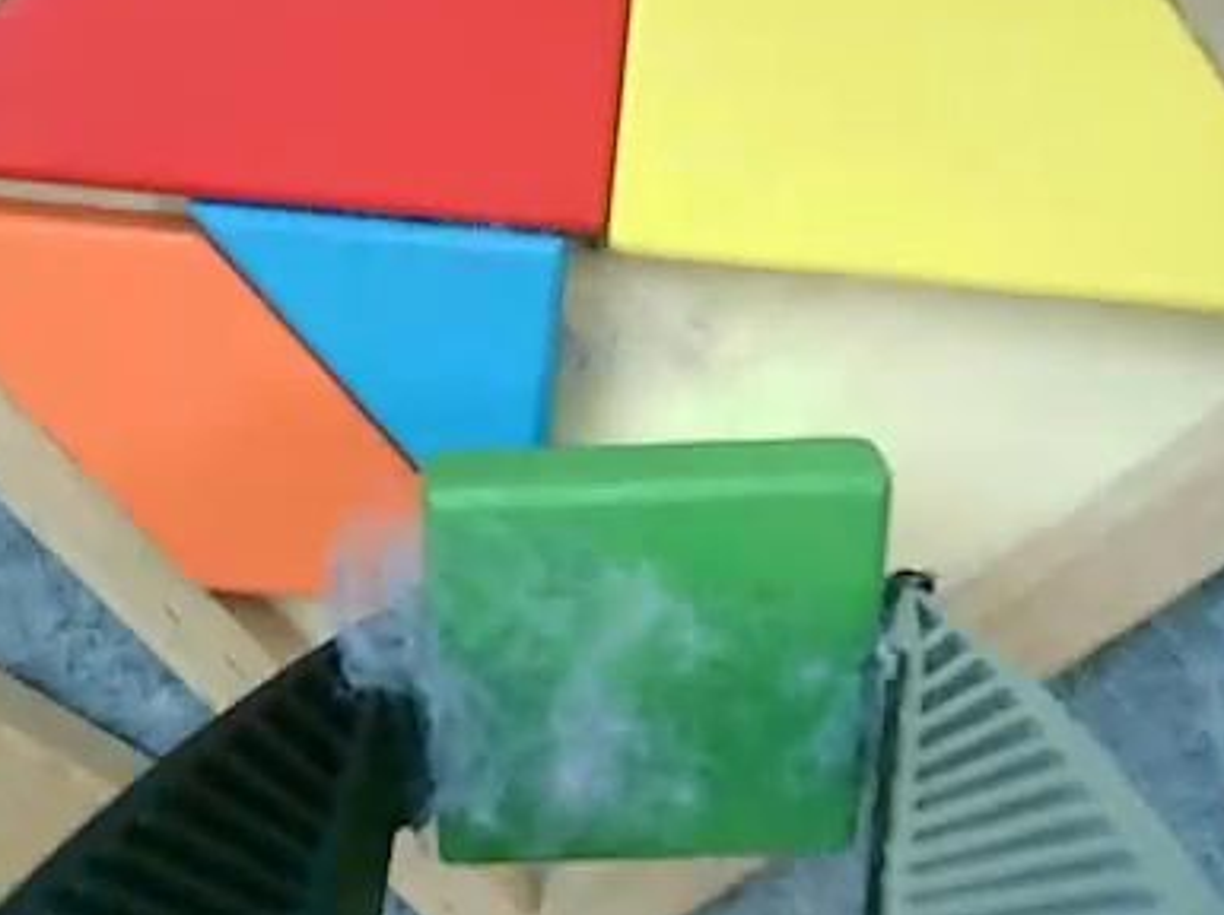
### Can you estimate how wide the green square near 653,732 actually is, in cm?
Around 3.5 centimetres across.

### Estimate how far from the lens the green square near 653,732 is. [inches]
The green square near 653,732 sits about 4.6 inches away.

